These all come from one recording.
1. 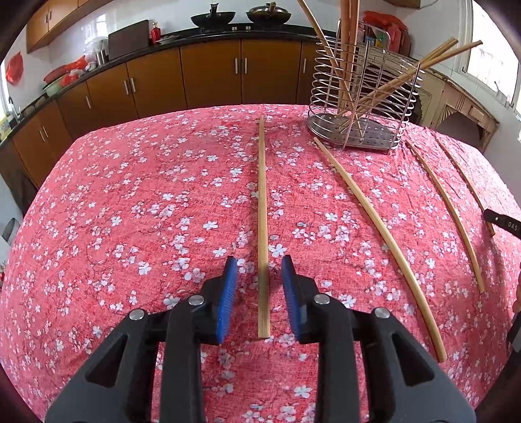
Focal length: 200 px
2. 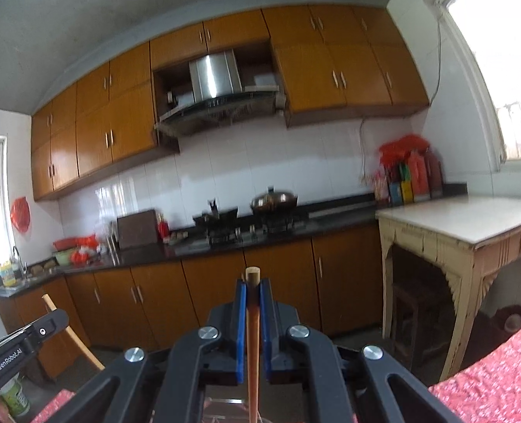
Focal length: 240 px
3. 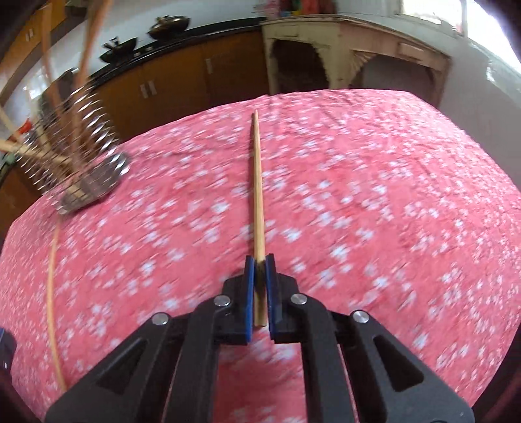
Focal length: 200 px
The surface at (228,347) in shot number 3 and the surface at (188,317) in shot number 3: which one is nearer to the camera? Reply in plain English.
It looks like the surface at (188,317) in shot number 3 is nearer.

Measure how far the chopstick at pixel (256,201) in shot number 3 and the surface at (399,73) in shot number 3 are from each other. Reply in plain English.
approx 141cm

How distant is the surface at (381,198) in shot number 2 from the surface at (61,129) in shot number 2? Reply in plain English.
approx 274cm

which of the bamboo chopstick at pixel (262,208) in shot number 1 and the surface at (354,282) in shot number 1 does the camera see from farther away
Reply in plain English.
I'd go with the bamboo chopstick at pixel (262,208) in shot number 1.

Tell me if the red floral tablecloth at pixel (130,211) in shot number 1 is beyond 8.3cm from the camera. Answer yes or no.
yes

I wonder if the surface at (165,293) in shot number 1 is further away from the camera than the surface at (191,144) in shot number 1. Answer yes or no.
no

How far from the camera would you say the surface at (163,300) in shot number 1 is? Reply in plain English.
Looks like 11cm.

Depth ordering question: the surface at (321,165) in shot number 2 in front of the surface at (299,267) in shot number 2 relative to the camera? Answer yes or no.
no

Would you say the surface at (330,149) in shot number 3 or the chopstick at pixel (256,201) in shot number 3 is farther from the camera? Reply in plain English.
The surface at (330,149) in shot number 3 is more distant.

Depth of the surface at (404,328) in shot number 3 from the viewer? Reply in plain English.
9cm or so.

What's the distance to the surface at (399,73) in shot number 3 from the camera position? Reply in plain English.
I'd say 82cm.

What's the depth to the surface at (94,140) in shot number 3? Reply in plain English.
It's 15cm away.

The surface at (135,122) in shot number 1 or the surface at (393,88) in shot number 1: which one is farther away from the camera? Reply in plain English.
The surface at (135,122) in shot number 1, it's more distant.

